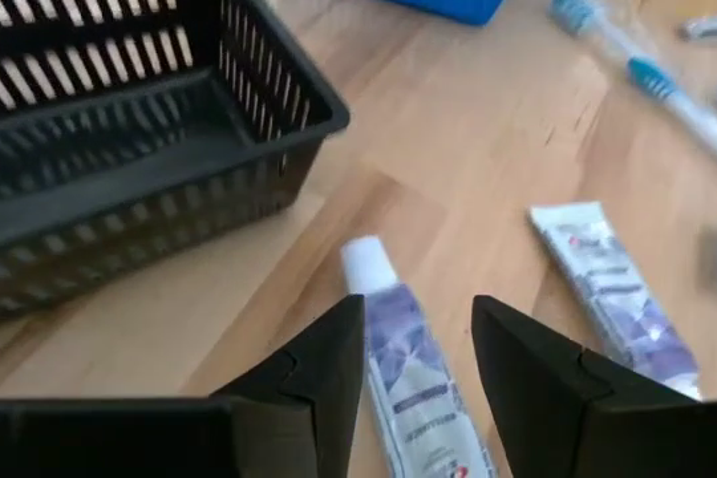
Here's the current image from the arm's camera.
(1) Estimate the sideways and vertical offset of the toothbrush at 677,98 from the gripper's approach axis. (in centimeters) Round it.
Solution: It's 16 cm to the right and 5 cm up.
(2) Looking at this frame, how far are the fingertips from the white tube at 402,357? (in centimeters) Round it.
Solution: Around 3 cm to the white tube at 402,357.
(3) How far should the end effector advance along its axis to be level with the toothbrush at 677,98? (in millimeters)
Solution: Approximately 159 mm.
